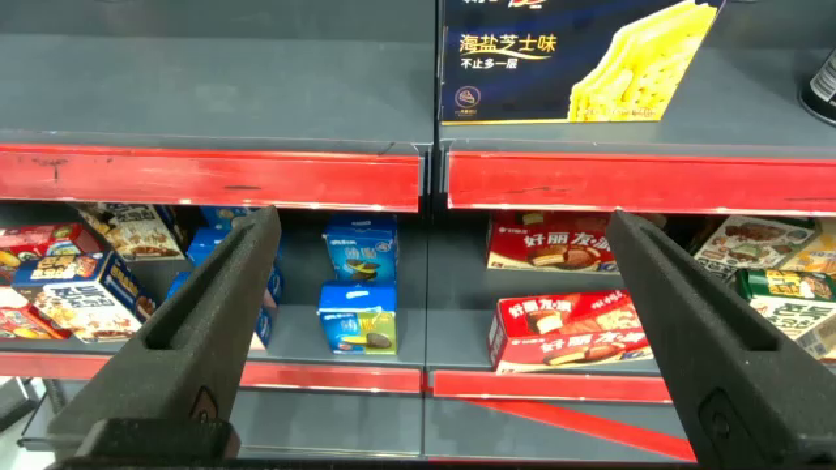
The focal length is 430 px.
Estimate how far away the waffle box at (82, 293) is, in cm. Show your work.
True size: about 12.4 cm
Edge pixels: (56, 323), (116, 256)
Size in the image = sqrt((116 - 56)^2 + (323 - 256)^2) = 90 px
Distance = focal length * true size / size in the image = 430 * 12.4 / 90 = 59.2 cm
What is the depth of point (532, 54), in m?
0.28
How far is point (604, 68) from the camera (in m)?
0.28
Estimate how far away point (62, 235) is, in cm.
63.6
